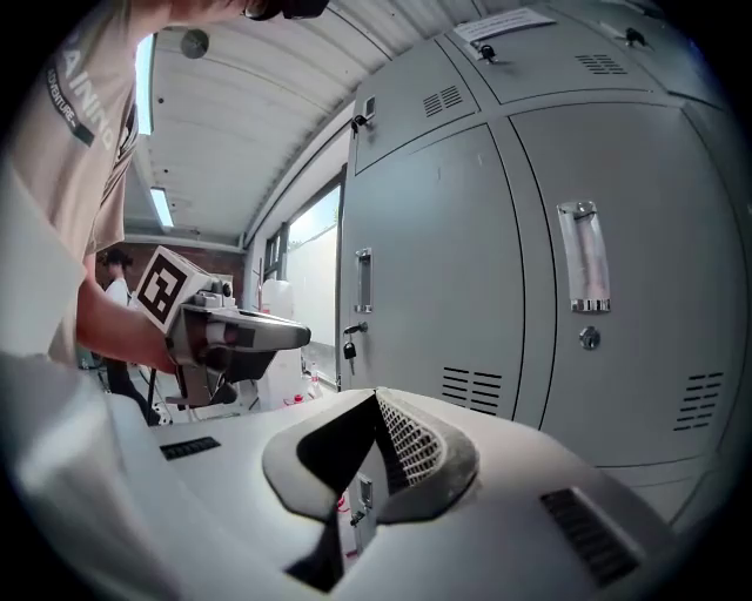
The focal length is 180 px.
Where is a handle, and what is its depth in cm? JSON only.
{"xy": [364, 255], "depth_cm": 29.6}
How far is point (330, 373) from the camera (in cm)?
166.5
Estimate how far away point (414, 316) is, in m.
0.230
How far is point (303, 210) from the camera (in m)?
2.284
